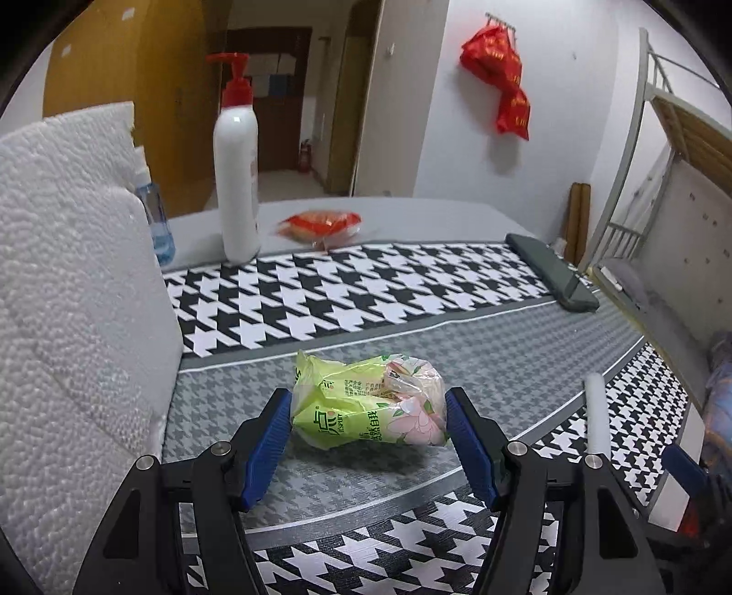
distance from camera to point column 386, row 456?
Answer:
13.7 centimeters
distance from camera to point column 485, row 200?
Answer:
140.0 centimeters
distance from camera to point column 563, row 457?
Answer:
13.8 centimeters
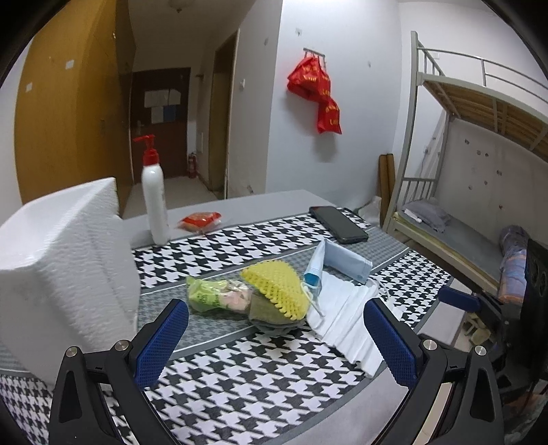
distance from camera to point column 353, row 172?
Answer:
186.9 centimeters
distance from camera to point column 422, row 106?
Answer:
150.1 centimeters
distance from camera to point column 373, row 394?
Answer:
15.7 centimeters
